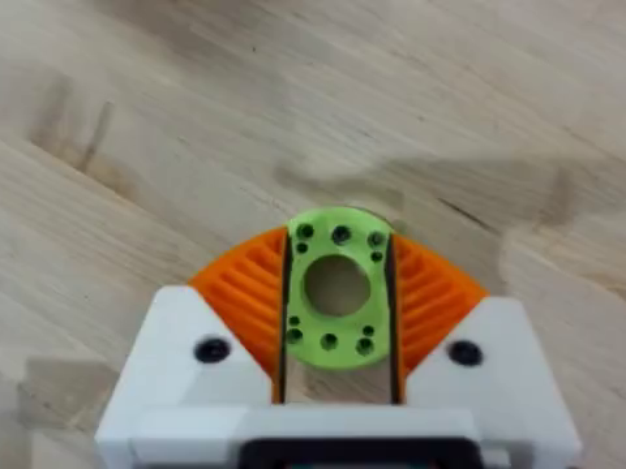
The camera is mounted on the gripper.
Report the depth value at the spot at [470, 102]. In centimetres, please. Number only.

26.5

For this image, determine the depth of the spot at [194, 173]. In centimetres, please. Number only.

28.8

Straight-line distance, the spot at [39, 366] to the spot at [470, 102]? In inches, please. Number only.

11.9

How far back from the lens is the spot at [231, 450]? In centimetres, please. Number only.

10.5

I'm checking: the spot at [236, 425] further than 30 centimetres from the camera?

No

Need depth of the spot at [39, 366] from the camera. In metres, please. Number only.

0.301

